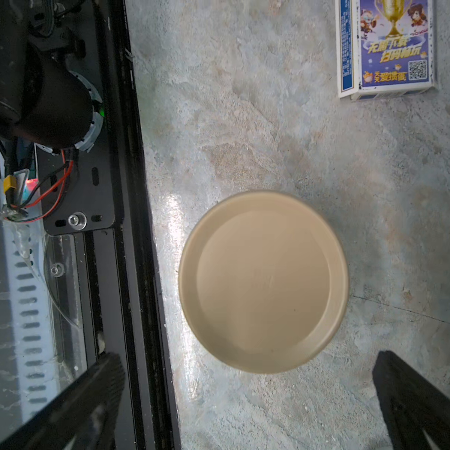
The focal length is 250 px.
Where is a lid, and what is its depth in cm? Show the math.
Pixel: (262, 269)
Edge pixels: (178, 282), (348, 282)
Apparent span = 348 - 178 = 170 px
Actual span: about 8.1 cm
Distance = focal length * actual span / apparent span = 250 * 8.1 / 170 = 11.9 cm
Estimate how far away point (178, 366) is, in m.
0.231
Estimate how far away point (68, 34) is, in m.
0.220
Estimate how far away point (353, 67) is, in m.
0.215
